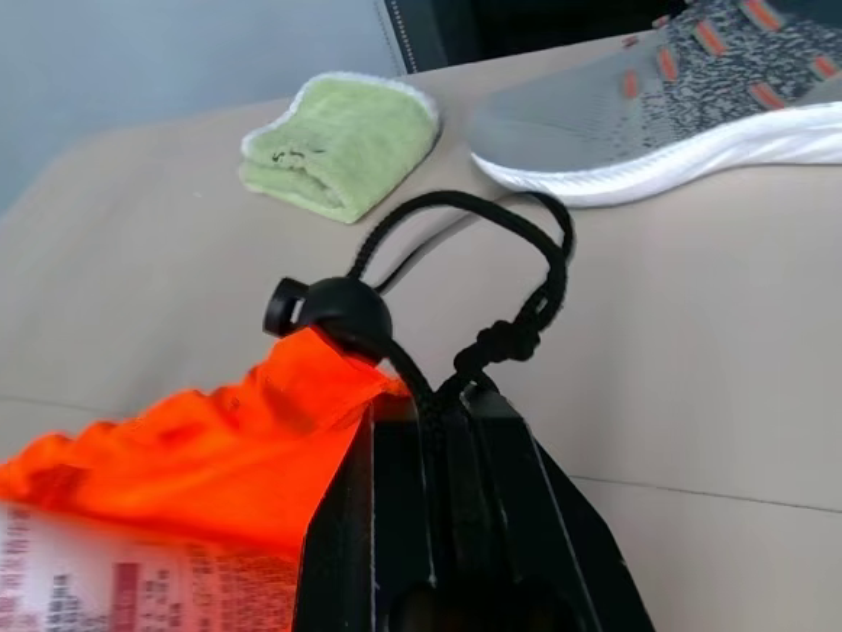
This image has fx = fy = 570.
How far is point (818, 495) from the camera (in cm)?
22.6
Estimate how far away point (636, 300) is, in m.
0.310
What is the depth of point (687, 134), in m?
0.317
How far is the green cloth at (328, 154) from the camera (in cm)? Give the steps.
True size ≈ 13.5 cm
Endpoints: (280, 198), (407, 85)
Size in the image = √((407 - 280)² + (198 - 85)²) = 170 px
Depth = focal length · true size / size in the image = 570 · 13.5 / 170 = 45.3 cm
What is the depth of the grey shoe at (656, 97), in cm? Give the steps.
True size ≈ 8.5 cm
Endpoints: (646, 38), (673, 186)
Size in the image = √((673 - 646)² + (186 - 38)²) = 150 px
Depth = focal length · true size / size in the image = 570 · 8.5 / 150 = 32.3 cm
